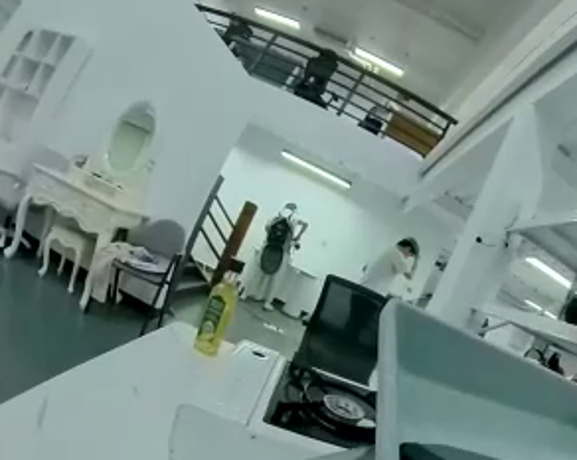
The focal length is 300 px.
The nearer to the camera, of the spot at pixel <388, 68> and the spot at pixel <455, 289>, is the spot at pixel <455, 289>.
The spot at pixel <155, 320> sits 241 centimeters from the camera.
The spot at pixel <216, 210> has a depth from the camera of 440 centimeters.
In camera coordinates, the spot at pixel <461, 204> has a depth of 381 centimeters.
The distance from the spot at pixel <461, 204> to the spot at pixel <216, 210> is 344 centimeters.
